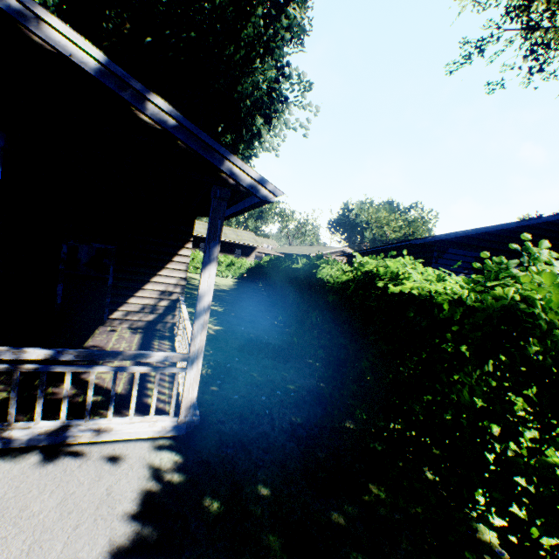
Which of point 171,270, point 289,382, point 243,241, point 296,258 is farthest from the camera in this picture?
point 243,241

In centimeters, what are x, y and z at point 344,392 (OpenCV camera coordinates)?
(105, 183, 453)

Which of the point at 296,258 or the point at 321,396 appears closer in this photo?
the point at 321,396

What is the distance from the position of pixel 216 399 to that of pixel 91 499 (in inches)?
96.9

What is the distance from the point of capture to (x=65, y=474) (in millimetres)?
3107

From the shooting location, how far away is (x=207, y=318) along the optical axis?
400cm

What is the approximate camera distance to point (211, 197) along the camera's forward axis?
3930mm

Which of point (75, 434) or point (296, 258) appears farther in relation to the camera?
point (296, 258)

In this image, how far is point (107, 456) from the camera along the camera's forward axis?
11.4 feet

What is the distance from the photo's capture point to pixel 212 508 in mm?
3002

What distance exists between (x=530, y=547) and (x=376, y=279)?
123 inches

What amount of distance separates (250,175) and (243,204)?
115 centimetres

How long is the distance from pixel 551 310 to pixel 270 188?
2.85 m

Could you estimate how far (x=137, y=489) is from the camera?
3078mm

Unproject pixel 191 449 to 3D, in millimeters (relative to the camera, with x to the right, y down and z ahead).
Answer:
(-1202, 2327, 3828)

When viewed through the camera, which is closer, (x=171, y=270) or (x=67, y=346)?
(x=67, y=346)

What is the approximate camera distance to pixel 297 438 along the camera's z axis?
4.39 m

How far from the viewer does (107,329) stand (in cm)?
765

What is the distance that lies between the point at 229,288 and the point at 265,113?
41.6ft

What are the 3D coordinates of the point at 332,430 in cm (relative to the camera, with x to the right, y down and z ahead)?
(90, 257, 477)

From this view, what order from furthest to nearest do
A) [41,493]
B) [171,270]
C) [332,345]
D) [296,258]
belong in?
[296,258] > [171,270] > [332,345] > [41,493]

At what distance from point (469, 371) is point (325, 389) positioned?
11.2ft

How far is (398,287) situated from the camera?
122 inches
